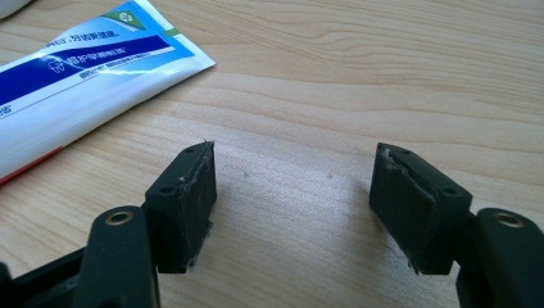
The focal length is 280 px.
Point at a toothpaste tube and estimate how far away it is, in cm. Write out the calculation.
Pixel: (77, 71)
Opposite edges: (59, 35), (107, 121)
Span in the image = √((107 - 59)² + (121 - 35)²) = 98 px
True span ≈ 4.1 cm
Depth = focal length × true span / span in the image = 280 × 4.1 / 98 = 11.7 cm
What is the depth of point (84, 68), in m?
0.112
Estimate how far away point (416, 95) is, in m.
0.134
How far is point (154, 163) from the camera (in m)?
0.115
